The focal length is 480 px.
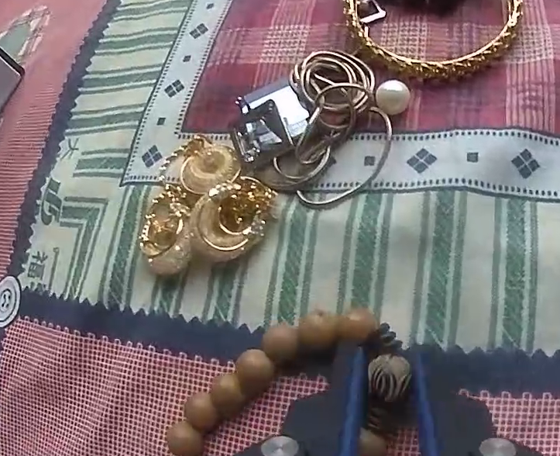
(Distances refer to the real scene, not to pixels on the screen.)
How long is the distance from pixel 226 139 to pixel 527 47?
0.370ft

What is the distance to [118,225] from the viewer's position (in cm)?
17.4

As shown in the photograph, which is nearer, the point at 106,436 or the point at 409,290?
the point at 409,290

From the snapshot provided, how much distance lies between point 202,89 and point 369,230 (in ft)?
0.299

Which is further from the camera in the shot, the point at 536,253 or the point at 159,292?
the point at 159,292

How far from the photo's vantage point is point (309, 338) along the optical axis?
0.434 ft

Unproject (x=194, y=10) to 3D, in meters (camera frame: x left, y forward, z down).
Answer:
(0.044, 0.205, -0.100)

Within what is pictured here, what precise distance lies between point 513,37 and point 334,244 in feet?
0.315

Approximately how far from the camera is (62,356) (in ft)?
0.546

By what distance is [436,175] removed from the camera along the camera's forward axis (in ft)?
0.453

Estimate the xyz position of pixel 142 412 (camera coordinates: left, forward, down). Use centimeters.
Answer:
(4.9, 14.9, 6.1)

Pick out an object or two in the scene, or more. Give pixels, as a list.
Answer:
- wooden bead bracelet (268, 377)

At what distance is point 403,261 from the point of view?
0.439 ft

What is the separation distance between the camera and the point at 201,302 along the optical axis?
0.503 ft

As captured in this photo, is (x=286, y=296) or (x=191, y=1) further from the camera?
(x=191, y=1)

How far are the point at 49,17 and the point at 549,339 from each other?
307 mm

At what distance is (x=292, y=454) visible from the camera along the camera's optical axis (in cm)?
7.6

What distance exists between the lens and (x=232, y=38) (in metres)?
0.188
